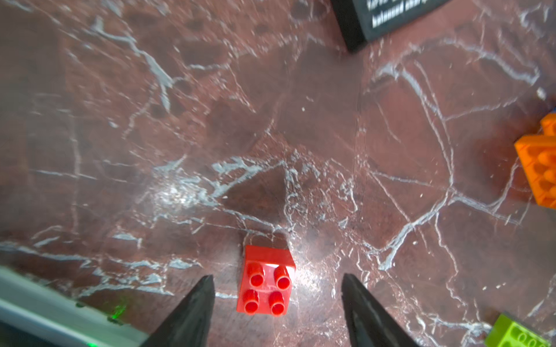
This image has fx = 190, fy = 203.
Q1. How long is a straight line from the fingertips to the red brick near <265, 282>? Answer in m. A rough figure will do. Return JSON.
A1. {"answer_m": 0.02}

